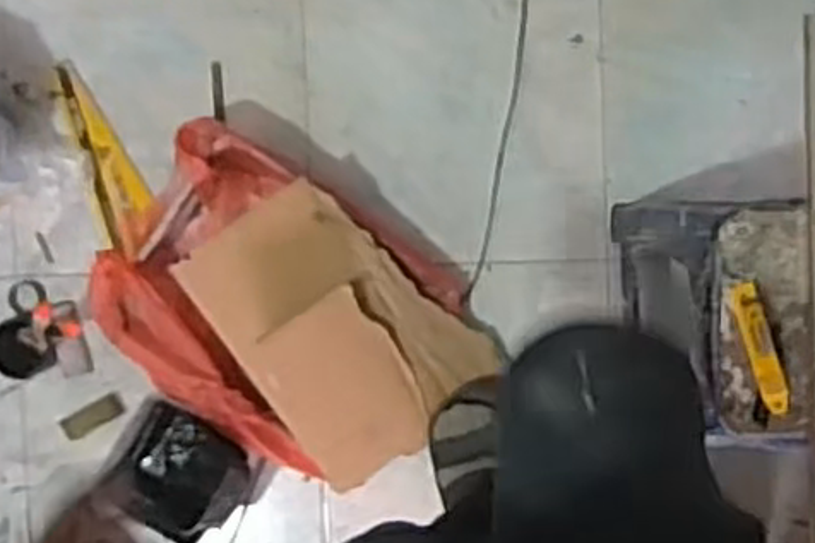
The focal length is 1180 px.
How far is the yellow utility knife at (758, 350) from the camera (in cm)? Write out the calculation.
Edge pixels: (737, 281), (782, 418)
Physical span across the line of sight ≈ 13.8 cm
Span in the image = √((782 - 737)² + (418 - 281)²) = 144 px
Depth = focal length · physical span / span in the image = 1180 · 13.8 / 144 = 113.1 cm
